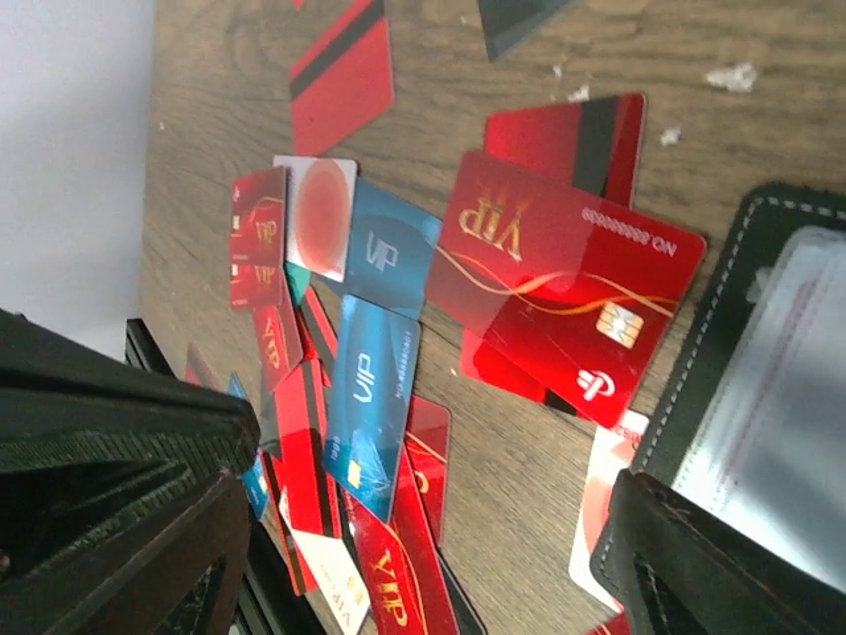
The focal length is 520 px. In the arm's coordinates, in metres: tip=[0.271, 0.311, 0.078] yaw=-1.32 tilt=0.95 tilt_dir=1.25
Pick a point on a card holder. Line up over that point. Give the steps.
Card holder: pixel (776, 211)
Going straight down, the gripper lands at: (611, 451)
Offset right in the picture ≈ 0.039 m
Offset up in the picture ≈ 0.055 m
Picture right, in the arm's axes = (cos(yaw), sin(yaw)) = (cos(-1.32), sin(-1.32)) = (0.248, -0.969)
Picture up, in the arm's axes = (-sin(yaw), cos(yaw)) = (0.969, 0.248)
Move = offset right × picture right + offset up × picture up = 0.039 × (0.248, -0.969) + 0.055 × (0.969, 0.248) = (0.063, -0.024) m
New position = tip + move = (0.271, 0.311) + (0.063, -0.024) = (0.334, 0.287) m
Length of the move = √(0.063² + (-0.024)²) = 0.067 m
Already lined up (within 0.02 m)? 0.067 ≥ 0.02, so no
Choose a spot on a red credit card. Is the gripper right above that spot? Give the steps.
Red credit card: pixel (569, 281)
Going straight down, the gripper lands at: (611, 451)
Offset right in the picture ≈ -0.012 m
Offset up in the picture ≈ 0.045 m
Picture right, in the arm's axes = (cos(yaw), sin(yaw)) = (cos(-1.32), sin(-1.32)) = (0.248, -0.969)
Picture up, in the arm's axes = (-sin(yaw), cos(yaw)) = (0.969, 0.248)
Move = offset right × picture right + offset up × picture up = -0.012 × (0.248, -0.969) + 0.045 × (0.969, 0.248) = (0.041, 0.023) m
New position = tip + move = (0.271, 0.311) + (0.041, 0.023) = (0.312, 0.334) m
Length of the move = √(0.041² + 0.023²) = 0.047 m
Lined up (within 0.02 m)? 0.047 ≥ 0.02, so no
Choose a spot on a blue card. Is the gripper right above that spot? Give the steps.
Blue card: pixel (380, 340)
Going straight down, the gripper lands at: (611, 451)
Offset right in the picture ≈ -0.104 m
Offset up in the picture ≈ 0.027 m
Picture right, in the arm's axes = (cos(yaw), sin(yaw)) = (cos(-1.32), sin(-1.32)) = (0.248, -0.969)
Picture up, in the arm's axes = (-sin(yaw), cos(yaw)) = (0.969, 0.248)
Move = offset right × picture right + offset up × picture up = -0.104 × (0.248, -0.969) + 0.027 × (0.969, 0.248) = (0.000, 0.107) m
New position = tip + move = (0.271, 0.311) + (0.000, 0.107) = (0.271, 0.418) m
Length of the move = √(0.000² + 0.107²) = 0.107 m
Lined up (within 0.02 m)? 0.107 ≥ 0.02, so no
